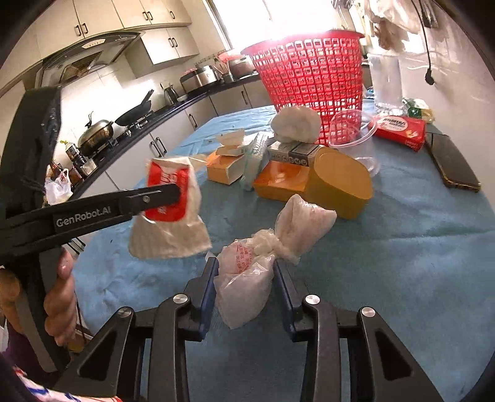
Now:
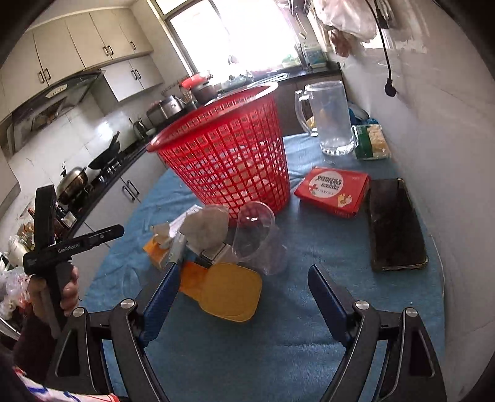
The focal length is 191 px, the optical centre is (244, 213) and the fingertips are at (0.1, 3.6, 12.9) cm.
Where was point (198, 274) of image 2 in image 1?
[287, 171]
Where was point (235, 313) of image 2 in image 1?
[357, 191]
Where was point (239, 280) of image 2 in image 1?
[348, 164]
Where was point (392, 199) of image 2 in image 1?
[445, 145]
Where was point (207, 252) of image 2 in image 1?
[299, 150]
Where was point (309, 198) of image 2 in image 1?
[382, 129]
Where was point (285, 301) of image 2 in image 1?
[386, 199]
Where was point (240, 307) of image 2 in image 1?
[358, 187]
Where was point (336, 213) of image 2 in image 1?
[406, 142]
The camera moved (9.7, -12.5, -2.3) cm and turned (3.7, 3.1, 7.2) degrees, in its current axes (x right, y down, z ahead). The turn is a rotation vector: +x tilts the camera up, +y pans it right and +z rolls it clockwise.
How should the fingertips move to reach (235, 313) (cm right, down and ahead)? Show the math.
Match in image 1: (357, 191)
Lens distortion: too large to triangulate
Depth by eye ≈ 18.0 cm
Right of the camera ≈ -0.9 cm
Down from the camera ≈ 10.4 cm
Offset = (right, down, depth) - fingertips = (-0.9, 10.4, 18.0) - (0.1, 3.6, 12.9) = (-1.0, 6.8, 5.1) cm
Between the fingers? no
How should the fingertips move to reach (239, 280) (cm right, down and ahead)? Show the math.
Match in image 1: (348, 164)
Lens distortion: too large to triangulate
Depth by eye ≈ 20.2 cm
Right of the camera ≈ -0.5 cm
Down from the camera ≈ 7.4 cm
Offset = (right, down, depth) - fingertips = (-0.5, 7.4, 20.2) - (0.1, 3.6, 12.9) = (-0.6, 3.8, 7.3) cm
Between the fingers? no
